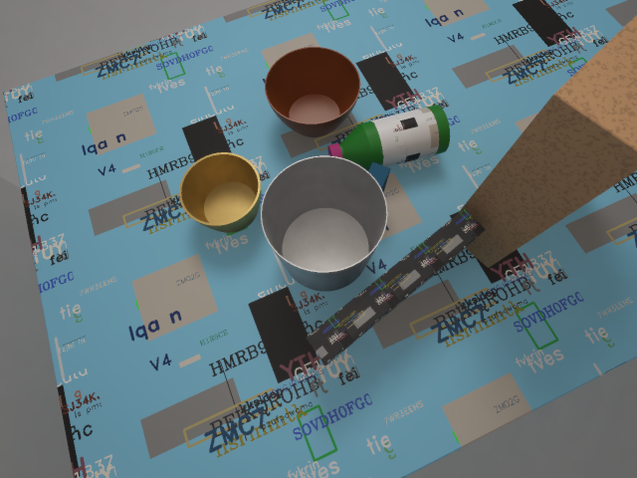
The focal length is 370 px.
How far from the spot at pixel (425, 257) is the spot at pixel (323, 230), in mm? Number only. 152
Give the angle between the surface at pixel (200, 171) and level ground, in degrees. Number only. 80
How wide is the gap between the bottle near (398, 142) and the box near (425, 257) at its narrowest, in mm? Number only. 106
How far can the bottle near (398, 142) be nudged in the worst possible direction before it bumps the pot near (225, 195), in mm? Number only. 99
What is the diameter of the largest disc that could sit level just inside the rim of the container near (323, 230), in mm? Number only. 125
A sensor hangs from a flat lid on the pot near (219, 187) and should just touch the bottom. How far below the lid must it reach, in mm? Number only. 52
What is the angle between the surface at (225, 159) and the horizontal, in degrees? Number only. 81
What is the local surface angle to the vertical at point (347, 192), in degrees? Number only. 3
